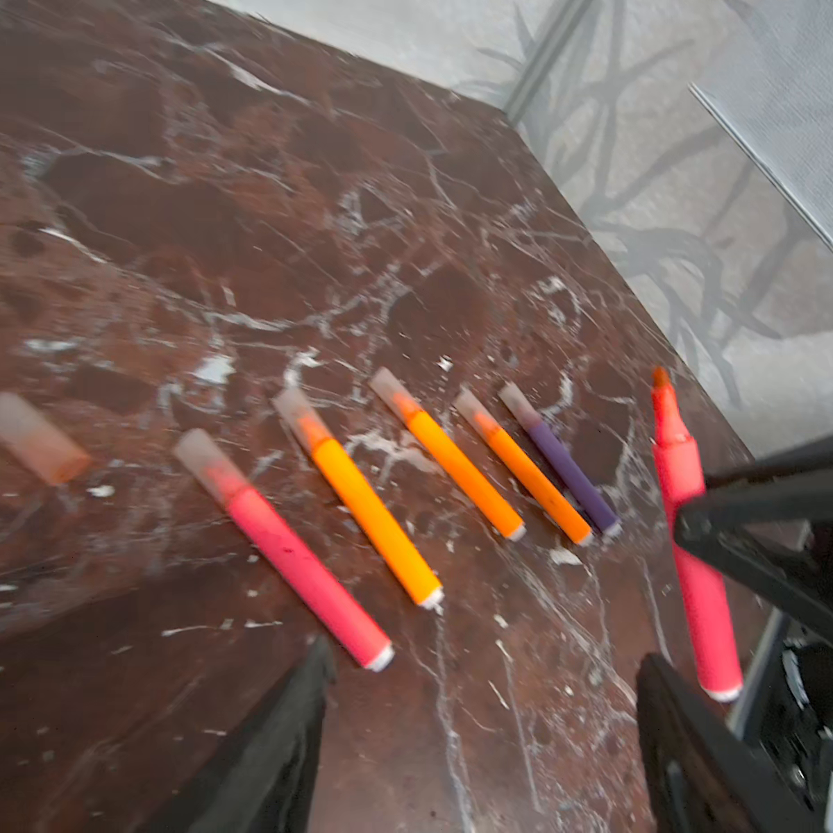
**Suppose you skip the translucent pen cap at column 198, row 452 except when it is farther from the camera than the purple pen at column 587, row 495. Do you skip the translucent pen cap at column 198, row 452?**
yes

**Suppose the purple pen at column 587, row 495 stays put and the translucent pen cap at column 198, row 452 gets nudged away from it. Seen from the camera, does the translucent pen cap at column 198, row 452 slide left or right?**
left

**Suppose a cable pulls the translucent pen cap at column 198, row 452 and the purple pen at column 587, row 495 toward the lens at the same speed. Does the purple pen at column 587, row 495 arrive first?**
no

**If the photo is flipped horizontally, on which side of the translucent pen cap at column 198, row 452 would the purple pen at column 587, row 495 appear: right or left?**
left

